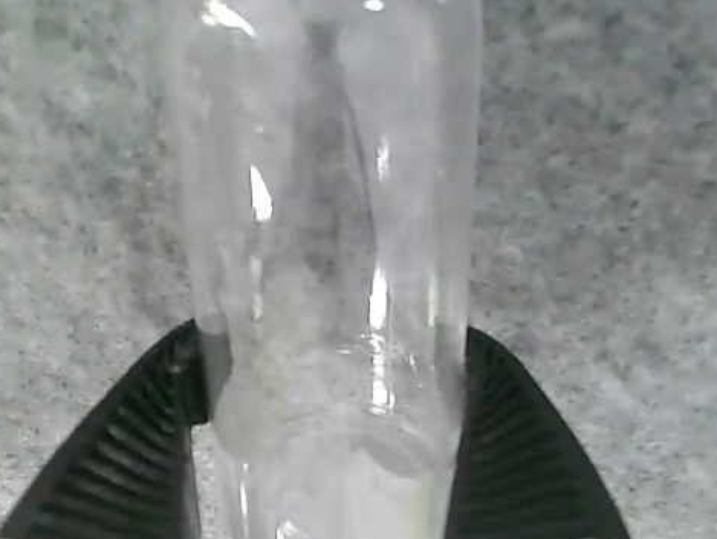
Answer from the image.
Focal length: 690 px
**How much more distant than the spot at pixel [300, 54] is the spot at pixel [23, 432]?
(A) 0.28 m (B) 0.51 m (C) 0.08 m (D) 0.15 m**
C

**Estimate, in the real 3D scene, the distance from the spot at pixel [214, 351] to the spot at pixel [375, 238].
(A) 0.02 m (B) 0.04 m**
B

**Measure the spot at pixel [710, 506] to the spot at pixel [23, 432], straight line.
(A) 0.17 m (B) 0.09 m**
A

